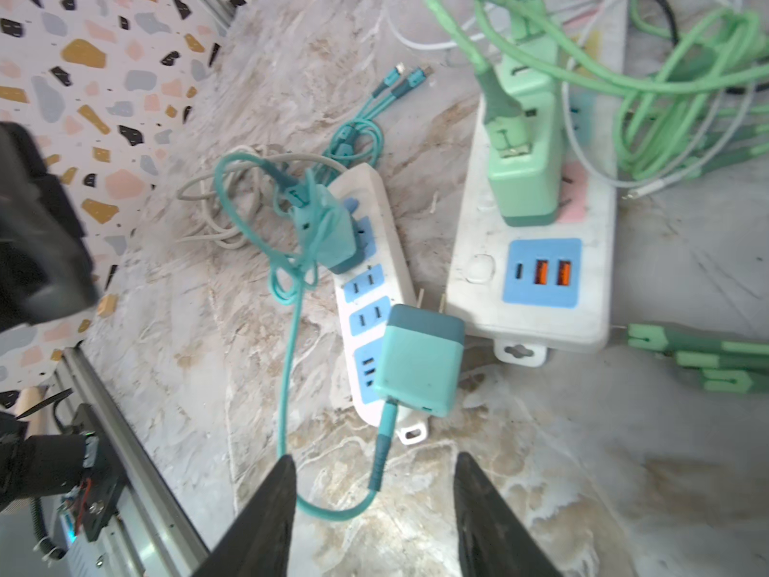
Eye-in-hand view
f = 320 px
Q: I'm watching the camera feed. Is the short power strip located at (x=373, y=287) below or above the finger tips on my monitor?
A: above
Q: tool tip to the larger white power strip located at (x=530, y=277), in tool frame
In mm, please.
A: right by 78 mm, up by 18 mm, forward by 87 mm
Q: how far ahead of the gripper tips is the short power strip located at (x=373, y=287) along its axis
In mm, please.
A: 135 mm
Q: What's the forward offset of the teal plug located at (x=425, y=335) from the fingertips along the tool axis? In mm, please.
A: 75 mm
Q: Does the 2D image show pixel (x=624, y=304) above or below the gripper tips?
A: above
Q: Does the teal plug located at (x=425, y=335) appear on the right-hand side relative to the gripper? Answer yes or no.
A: yes
